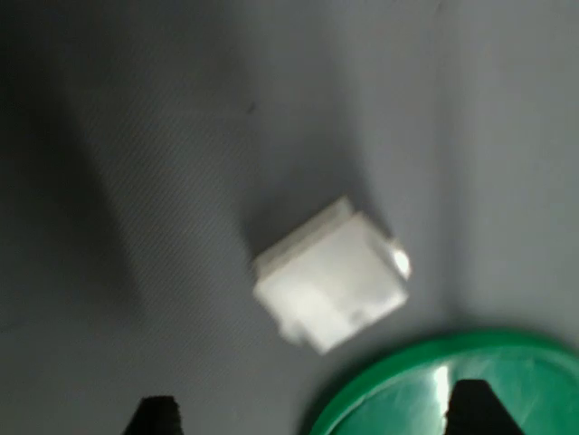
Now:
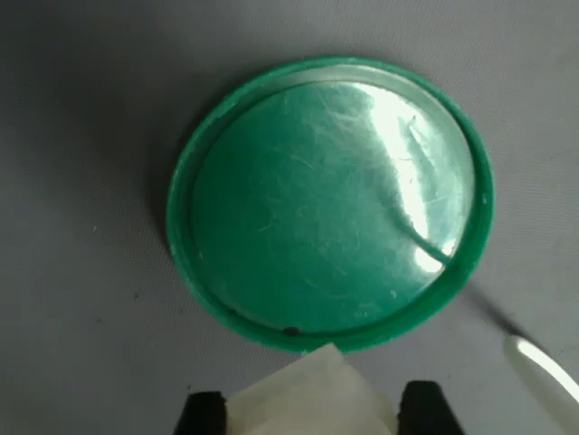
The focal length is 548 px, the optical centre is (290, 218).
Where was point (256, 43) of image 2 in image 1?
[475, 306]
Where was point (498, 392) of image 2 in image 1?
out of view
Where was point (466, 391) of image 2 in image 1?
out of view
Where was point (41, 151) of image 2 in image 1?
[228, 338]
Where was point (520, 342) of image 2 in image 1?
out of view
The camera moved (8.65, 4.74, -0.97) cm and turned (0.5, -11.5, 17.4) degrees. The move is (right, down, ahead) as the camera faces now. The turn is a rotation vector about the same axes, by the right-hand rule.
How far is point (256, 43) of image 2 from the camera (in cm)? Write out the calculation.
In image 1: (475, 306)
Lens distortion: small
Corrected for the turn = (475, 306) rotated by (-0.5, 11.5, -17.4) degrees = (628, 237)
Parallax in x = 628 − 256 = 372 px
Pixels from centre = 628 − 290 = 338 px
Depth = (focal length × move right − pixels from centre × move ahead) / parallax = (548 × 8.65 − 338 × (-0.97)) / 372 = (4740.2 − (-327.86)) / 372 = 5068.06 / 372 = 13.6 cm
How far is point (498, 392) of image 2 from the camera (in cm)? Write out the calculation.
In image 1: out of view, so can't triangulate
Depth ≈ 19.0 cm
